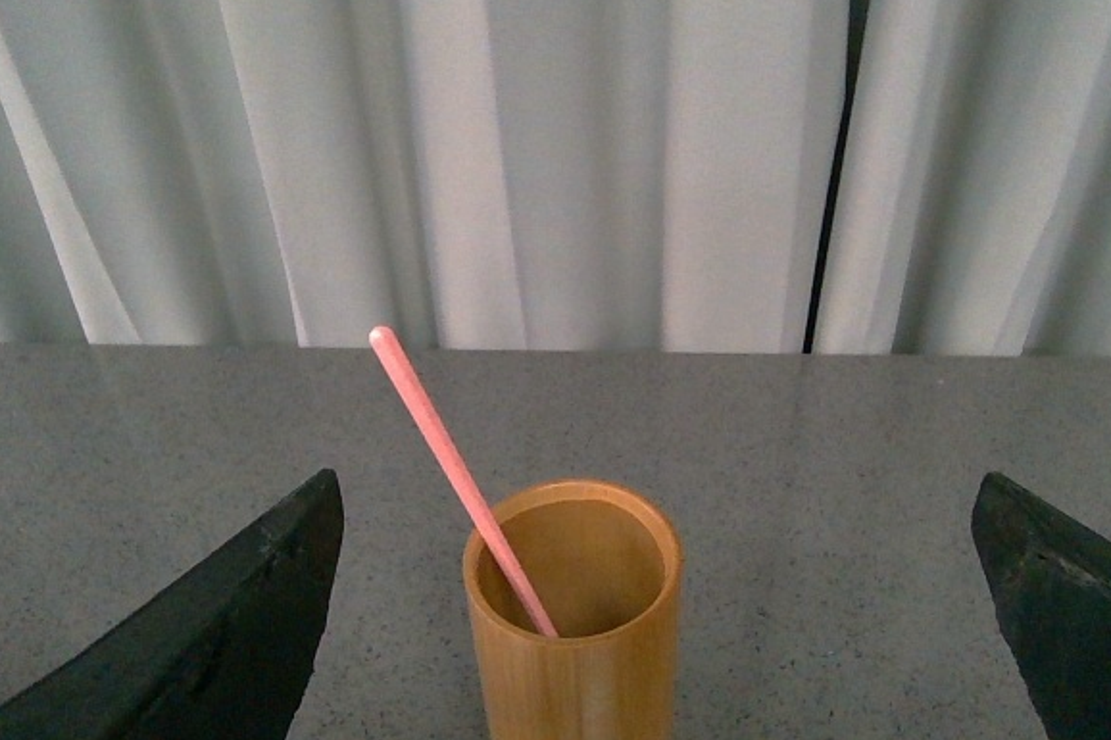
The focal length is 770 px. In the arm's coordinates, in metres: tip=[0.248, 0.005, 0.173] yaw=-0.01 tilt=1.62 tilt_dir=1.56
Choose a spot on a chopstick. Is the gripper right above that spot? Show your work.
Chopstick: pixel (456, 473)
Going straight down, the gripper lands: below the picture
Gap right in the picture ≈ -0.053 m
Gap up in the picture ≈ 0.123 m
Picture right, in the arm's axes = (cos(yaw), sin(yaw)) = (cos(-0.01), sin(-0.01)) = (1.000, -0.010)
Picture up, in the arm's axes = (-sin(yaw), cos(yaw)) = (0.010, 1.000)
Move = gap right * picture right + gap up * picture up = -0.053 * (1.000, -0.010) + 0.123 * (0.010, 1.000) = (-0.052, 0.124) m
Target = tip + move = (0.248, 0.005) + (-0.052, 0.124) = (0.196, 0.129) m
Length of the move = sqrt((-0.052)^2 + 0.124^2) = 0.134 m
Lined up (within 0.02 m)? 0.134 >= 0.02, so no
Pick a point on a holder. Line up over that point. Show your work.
Holder: pixel (575, 646)
Going straight down, the gripper lands: below the picture
Gap right in the picture ≈ -0.015 m
Gap up in the picture ≈ 0.093 m
Picture right, in the arm's axes = (cos(yaw), sin(yaw)) = (cos(-0.01), sin(-0.01)) = (1.000, -0.010)
Picture up, in the arm's axes = (-sin(yaw), cos(yaw)) = (0.010, 1.000)
Move = gap right * picture right + gap up * picture up = -0.015 * (1.000, -0.010) + 0.093 * (0.010, 1.000) = (-0.014, 0.093) m
Target = tip + move = (0.248, 0.005) + (-0.014, 0.093) = (0.234, 0.098) m
Length of the move = sqrt((-0.014)^2 + 0.093^2) = 0.094 m
Lined up before the move (within 0.02 m)? 0.094 >= 0.02, so no
